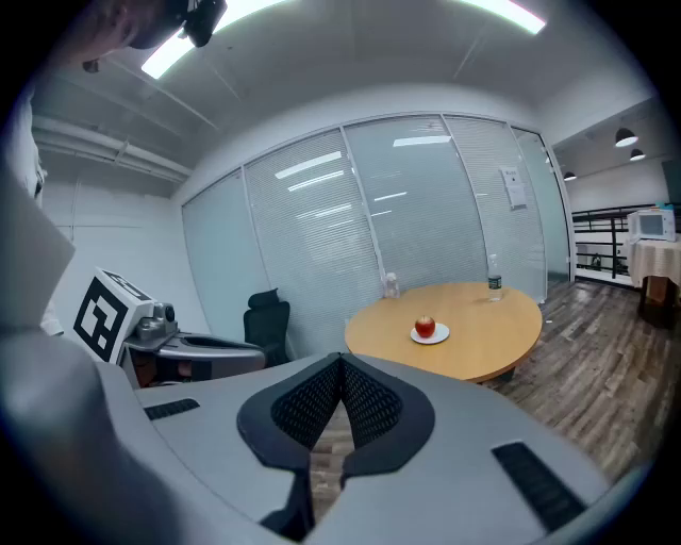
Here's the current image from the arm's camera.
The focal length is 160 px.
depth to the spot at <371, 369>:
8.5 centimeters
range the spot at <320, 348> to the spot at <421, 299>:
105.4 centimeters
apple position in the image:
<425, 327>
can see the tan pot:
no
